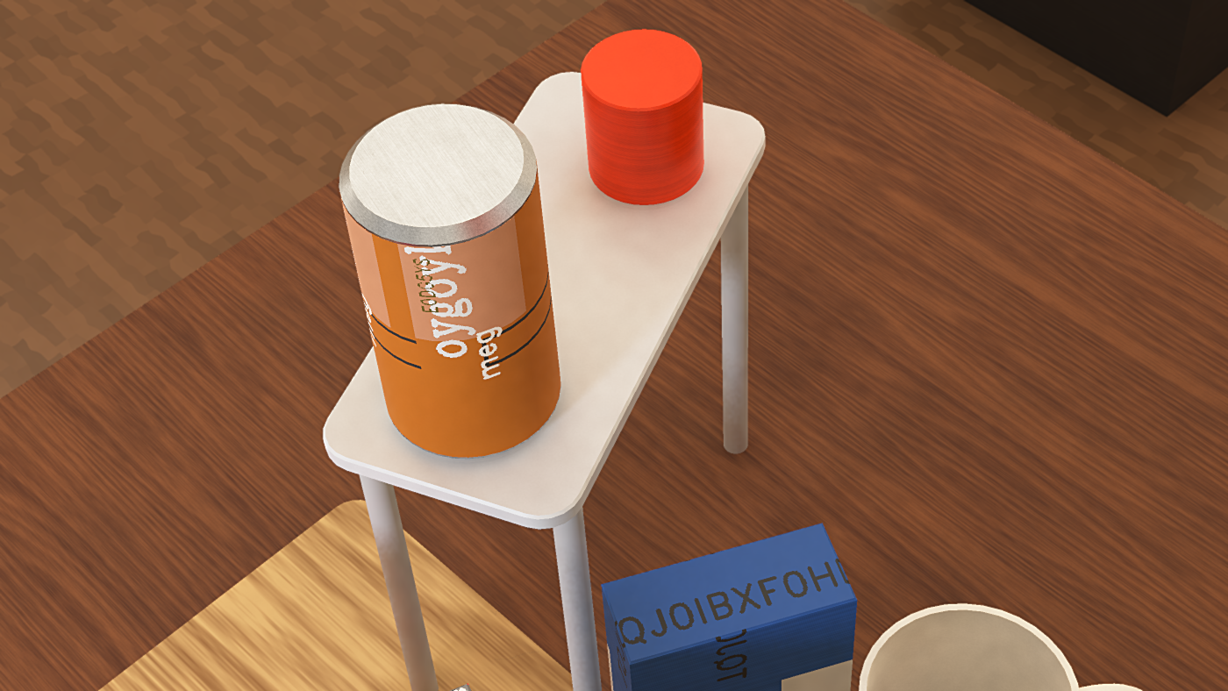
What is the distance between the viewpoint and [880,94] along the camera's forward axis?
3.771 feet

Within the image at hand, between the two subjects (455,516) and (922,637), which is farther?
(455,516)

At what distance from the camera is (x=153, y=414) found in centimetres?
102.3

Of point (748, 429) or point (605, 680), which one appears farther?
point (748, 429)

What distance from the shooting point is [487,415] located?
716 millimetres

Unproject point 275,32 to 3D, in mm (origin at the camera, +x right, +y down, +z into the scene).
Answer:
(-439, -406, 2607)

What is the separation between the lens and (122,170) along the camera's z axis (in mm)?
2455

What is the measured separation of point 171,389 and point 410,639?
0.240m

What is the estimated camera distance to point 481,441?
0.726m

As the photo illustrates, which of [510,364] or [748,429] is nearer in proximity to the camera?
[510,364]

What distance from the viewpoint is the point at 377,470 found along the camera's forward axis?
738 millimetres

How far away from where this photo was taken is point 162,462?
1.002m

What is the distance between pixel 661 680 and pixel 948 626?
0.559 feet

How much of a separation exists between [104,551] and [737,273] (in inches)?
13.28

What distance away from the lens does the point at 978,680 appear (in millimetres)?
871

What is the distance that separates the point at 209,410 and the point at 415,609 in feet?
0.731

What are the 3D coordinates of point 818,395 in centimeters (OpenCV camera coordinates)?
(10.3, 2.5, 100.9)

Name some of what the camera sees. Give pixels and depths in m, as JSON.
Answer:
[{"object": "can", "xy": [454, 277], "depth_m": 0.659}]
